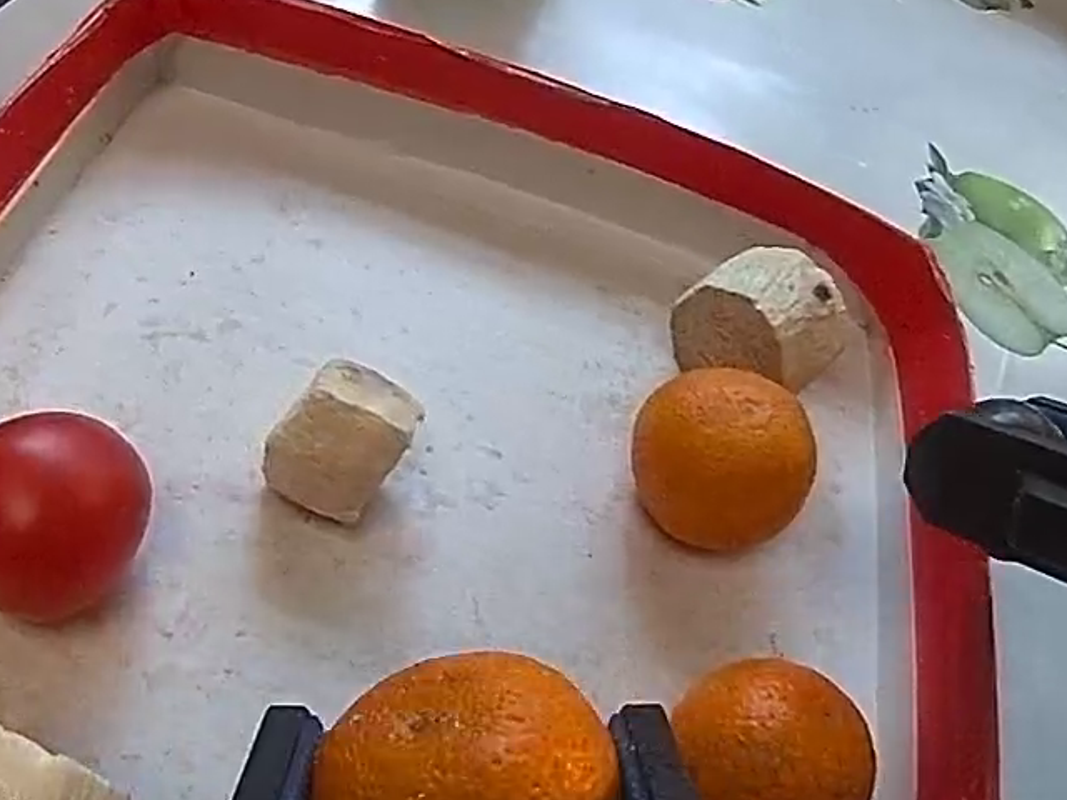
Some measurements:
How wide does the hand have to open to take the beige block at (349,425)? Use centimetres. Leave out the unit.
1.9

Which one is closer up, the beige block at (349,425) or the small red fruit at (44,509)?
small red fruit

